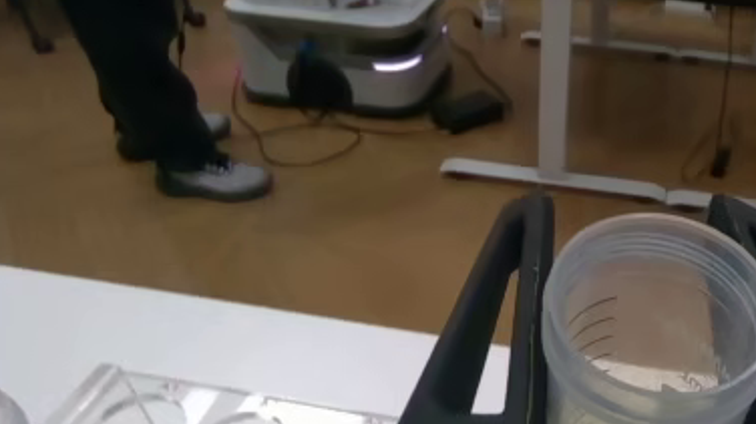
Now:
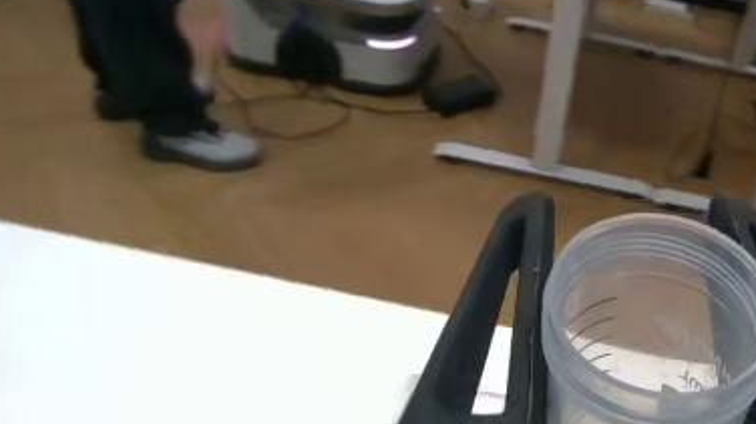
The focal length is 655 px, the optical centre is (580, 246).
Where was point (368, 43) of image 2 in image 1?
[375, 67]
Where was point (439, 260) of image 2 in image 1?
[442, 276]
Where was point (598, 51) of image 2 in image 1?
[615, 58]
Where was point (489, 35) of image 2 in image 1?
[504, 51]
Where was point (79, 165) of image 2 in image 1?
[101, 206]
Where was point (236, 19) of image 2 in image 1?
[249, 55]
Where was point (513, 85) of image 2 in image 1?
[523, 98]
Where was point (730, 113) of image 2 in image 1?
[746, 109]
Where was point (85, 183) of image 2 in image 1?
[105, 223]
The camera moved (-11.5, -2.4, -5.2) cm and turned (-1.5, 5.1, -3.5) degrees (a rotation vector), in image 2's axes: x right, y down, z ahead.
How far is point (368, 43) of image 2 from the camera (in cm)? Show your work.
Same point in image 1: (375, 67)
Lens distortion: small
Without the rotation = (375, 67) rotated by (1.5, -5.1, 3.5) degrees = (320, 28)
Shift in x = 320 - 368 = -48 px
Pixels from centre = 320 - 580 = -260 px
Depth = (focal length × move right - pixels from centre × move ahead) / shift = (655 × (-11.5) - (-260) × (-5.2)) / (-48) = (-7532.5 - 1352) / (-48) = -8884.5 / (-48) = 185.1 cm
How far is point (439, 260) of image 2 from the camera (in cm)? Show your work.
Same point in image 1: (442, 276)
Lens distortion: small
Without the rotation = (442, 276) rotated by (1.5, -5.1, 3.5) degrees = (379, 249)
Shift in x = 379 - 439 = -60 px
Pixels from centre = 379 - 580 = -201 px
Depth = (focal length × move right - pixels from centre × move ahead) / shift = (655 × (-11.5) - (-201) × (-5.2)) / (-60) = (-7532.5 - 1045.2) / (-60) = -8577.7 / (-60) = 143.0 cm
